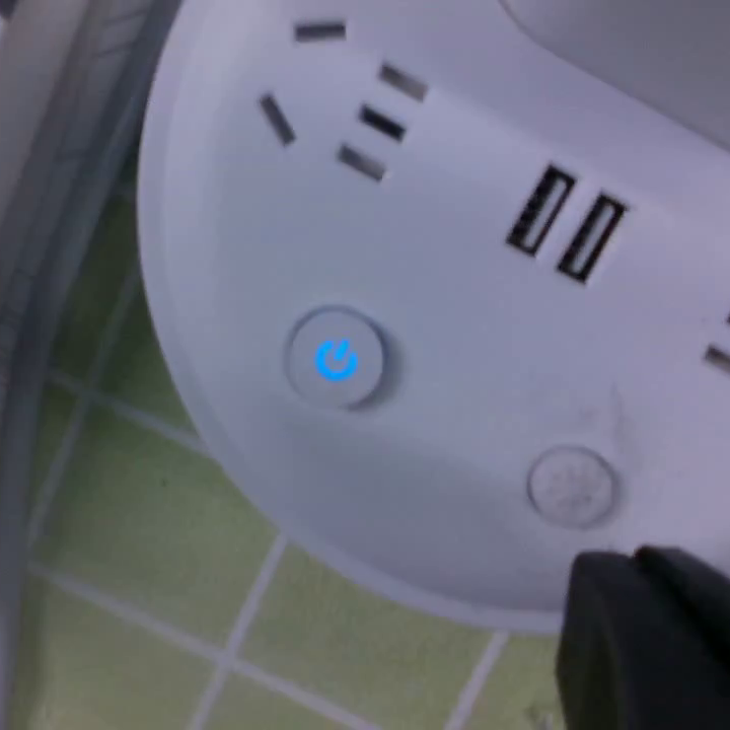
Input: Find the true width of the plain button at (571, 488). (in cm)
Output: 1.4
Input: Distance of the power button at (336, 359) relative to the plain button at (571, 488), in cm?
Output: 4.2
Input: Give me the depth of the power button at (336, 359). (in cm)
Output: 14.3
